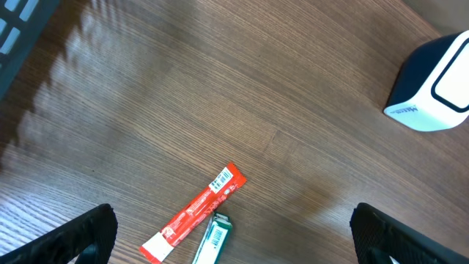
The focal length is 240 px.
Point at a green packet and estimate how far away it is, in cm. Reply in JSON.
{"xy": [218, 228], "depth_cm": 28.1}
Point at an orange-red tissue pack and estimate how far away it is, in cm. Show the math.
Pixel: (157, 248)
Opposite edges: (186, 206), (200, 221)
Apparent size = sqrt((200 - 186)^2 + (221 - 206)^2) = 21 px
Real size ≈ 2.7 cm
Distance = focal length * real size / apparent size = 240 * 2.7 / 21 = 30.9 cm
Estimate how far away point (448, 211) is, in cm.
40.4
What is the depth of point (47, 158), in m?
0.274
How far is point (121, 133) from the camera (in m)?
0.291
